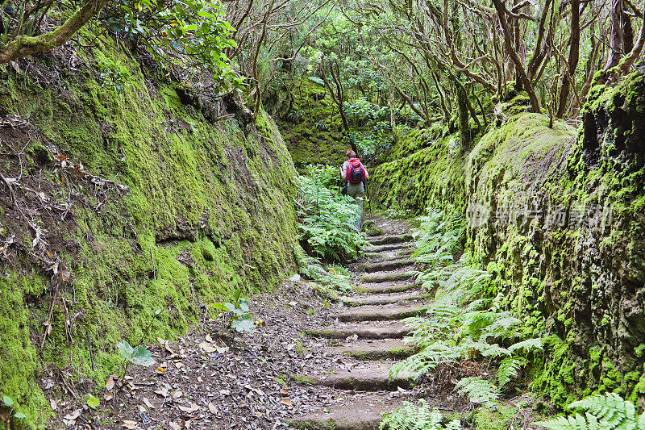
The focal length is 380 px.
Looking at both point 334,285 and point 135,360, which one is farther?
point 334,285

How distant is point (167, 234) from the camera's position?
4.29m

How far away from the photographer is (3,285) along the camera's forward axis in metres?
2.40

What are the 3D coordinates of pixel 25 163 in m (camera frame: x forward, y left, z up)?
(3.00, 2.35, 0.41)

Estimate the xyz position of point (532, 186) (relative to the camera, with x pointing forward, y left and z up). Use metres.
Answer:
(3.98, -2.20, 0.30)

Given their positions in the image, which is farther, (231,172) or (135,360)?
(231,172)

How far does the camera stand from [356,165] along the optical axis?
9.77 meters

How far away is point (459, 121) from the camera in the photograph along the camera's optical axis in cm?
802

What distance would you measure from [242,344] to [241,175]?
126 inches

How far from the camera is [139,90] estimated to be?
4801mm

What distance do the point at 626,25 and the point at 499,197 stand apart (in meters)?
2.29

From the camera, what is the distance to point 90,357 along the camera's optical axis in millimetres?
2781

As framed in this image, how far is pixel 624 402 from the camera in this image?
2.17 metres

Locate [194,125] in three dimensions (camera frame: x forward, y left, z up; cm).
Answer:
(575, 194, 136)

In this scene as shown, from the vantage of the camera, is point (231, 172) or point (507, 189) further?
point (231, 172)

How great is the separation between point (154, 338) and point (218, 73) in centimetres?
361

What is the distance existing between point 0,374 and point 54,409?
1.36 feet

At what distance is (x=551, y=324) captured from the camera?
3.22 metres

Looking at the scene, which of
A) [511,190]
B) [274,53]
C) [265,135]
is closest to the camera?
[511,190]

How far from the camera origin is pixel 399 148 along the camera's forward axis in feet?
45.3

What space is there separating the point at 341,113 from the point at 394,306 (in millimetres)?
11059

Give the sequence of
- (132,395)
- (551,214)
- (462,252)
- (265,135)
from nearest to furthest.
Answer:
(132,395), (551,214), (462,252), (265,135)

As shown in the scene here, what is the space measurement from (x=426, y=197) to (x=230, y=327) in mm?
7044
